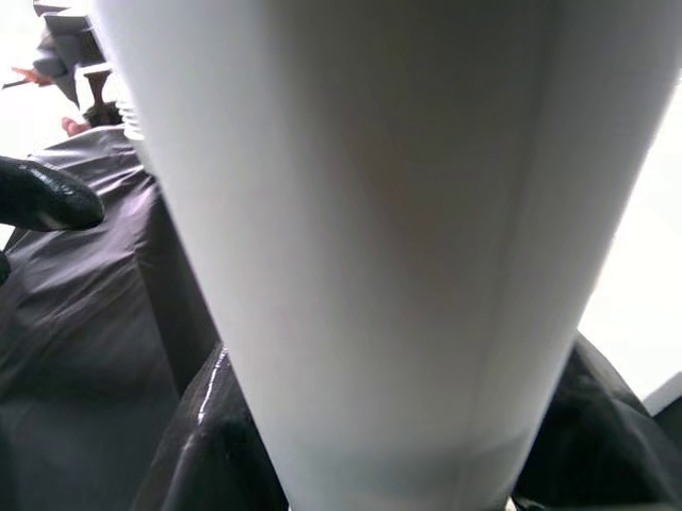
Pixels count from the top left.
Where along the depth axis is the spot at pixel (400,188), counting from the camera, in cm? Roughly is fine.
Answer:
4
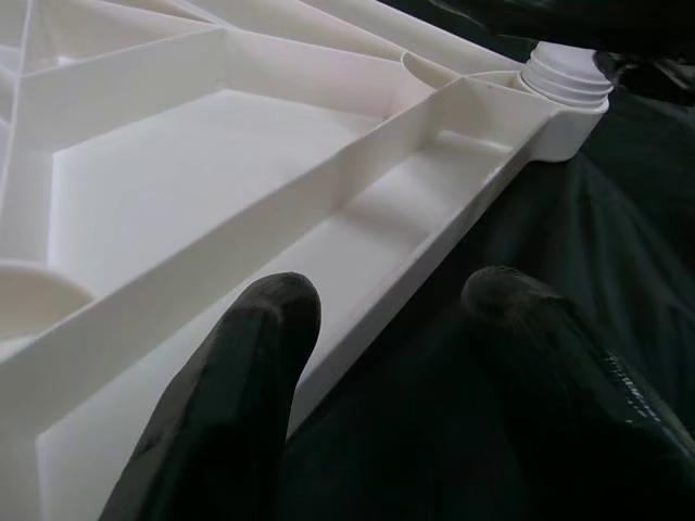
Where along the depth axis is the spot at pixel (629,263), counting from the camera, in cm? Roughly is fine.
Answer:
21
